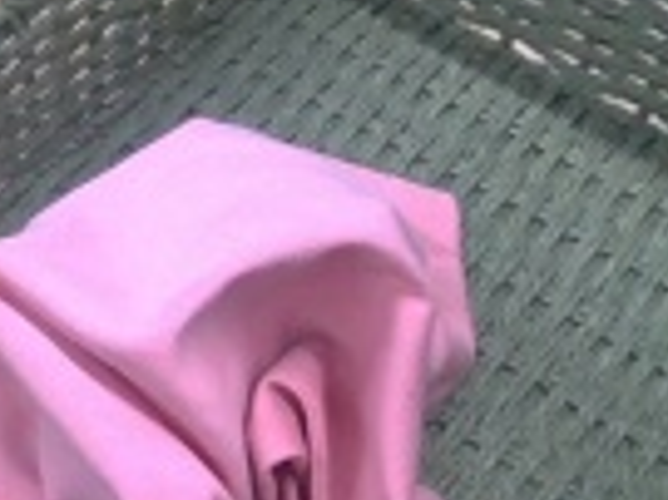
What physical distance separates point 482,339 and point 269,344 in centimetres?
12.3

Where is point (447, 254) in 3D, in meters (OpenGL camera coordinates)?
(0.033, -0.002, -0.323)

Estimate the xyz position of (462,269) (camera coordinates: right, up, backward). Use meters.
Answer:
(0.037, -0.006, -0.322)

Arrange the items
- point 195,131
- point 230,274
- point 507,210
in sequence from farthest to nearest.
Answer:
1. point 507,210
2. point 195,131
3. point 230,274

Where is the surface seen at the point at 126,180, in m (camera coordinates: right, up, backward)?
(-0.049, 0.016, -0.250)

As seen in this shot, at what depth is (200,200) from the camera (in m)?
0.222

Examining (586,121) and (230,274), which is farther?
(586,121)

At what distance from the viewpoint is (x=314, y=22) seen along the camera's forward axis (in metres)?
0.396

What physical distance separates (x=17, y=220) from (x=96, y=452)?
0.164 meters

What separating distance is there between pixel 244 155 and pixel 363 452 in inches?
3.48

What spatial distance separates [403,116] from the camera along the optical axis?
1.210 feet

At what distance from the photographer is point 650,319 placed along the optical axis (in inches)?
12.67

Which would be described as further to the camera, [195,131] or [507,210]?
[507,210]

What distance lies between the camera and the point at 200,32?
38.6 cm

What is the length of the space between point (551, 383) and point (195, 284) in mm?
150

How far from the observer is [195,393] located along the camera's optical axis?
0.186 meters

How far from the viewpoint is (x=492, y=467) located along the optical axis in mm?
287

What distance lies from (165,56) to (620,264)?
16.5cm

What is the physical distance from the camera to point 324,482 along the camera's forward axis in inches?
8.14

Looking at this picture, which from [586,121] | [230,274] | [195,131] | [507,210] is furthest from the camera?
[586,121]

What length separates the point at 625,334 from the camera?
0.319 m
